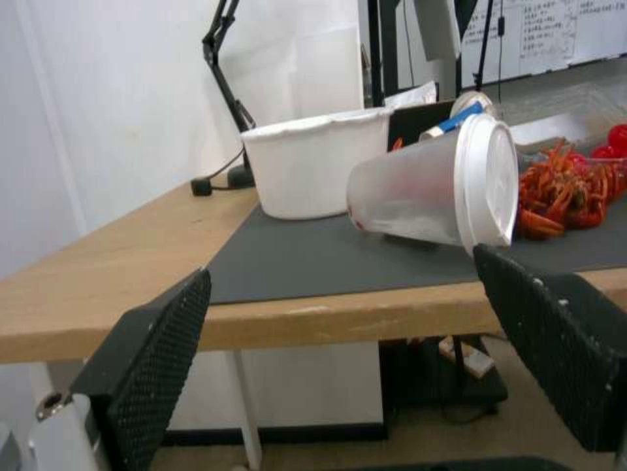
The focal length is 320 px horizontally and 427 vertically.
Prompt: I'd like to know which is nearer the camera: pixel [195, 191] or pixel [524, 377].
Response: pixel [195, 191]

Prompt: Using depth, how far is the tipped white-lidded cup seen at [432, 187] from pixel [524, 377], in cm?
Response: roughly 128.7 centimetres

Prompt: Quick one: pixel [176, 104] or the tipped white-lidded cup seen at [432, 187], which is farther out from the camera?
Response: pixel [176, 104]

